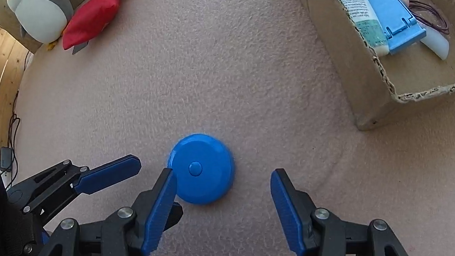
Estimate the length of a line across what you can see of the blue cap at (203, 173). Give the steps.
Physical size ~ 4.9 cm
Opposite edges: (190, 135), (213, 201)
Size in pixels = sqrt((213 - 190)**2 + (201 - 135)**2) = 70 px
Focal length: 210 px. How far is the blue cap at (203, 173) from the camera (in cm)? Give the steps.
Depth = focal length * physical size / size in pixels = 210 * 4.9 / 70 = 14.7 cm
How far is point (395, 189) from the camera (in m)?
0.099
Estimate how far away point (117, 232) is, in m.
0.062
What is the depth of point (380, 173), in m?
0.107
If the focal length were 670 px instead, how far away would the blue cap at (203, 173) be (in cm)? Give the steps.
Depth = focal length * physical size / size in pixels = 670 * 4.9 / 70 = 46.9 cm
